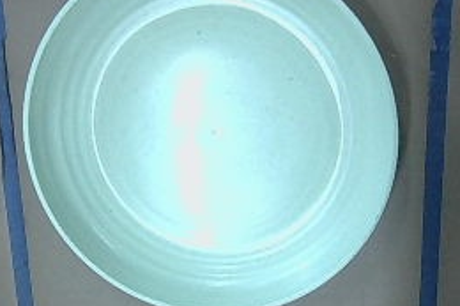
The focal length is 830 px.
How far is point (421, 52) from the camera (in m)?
0.429
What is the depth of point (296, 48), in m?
0.428
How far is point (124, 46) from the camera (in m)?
0.436
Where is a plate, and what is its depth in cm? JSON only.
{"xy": [209, 107], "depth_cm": 44.4}
